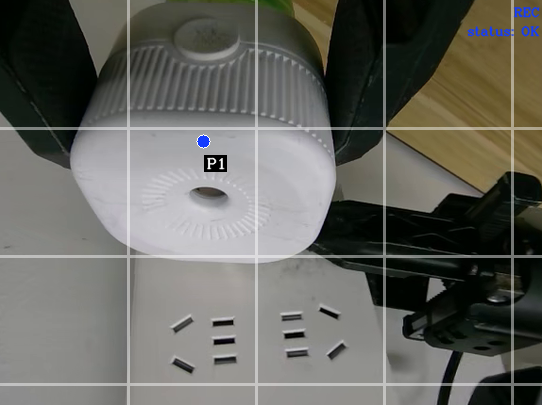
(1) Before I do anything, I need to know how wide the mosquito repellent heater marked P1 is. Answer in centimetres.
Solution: about 5 cm
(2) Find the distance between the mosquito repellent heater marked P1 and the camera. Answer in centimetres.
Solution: about 7 cm
